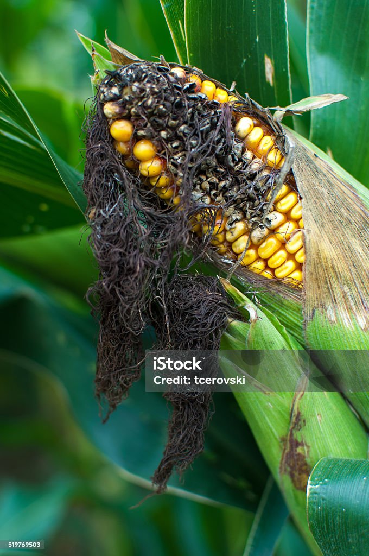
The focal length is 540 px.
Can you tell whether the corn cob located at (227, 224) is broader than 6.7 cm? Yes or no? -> no
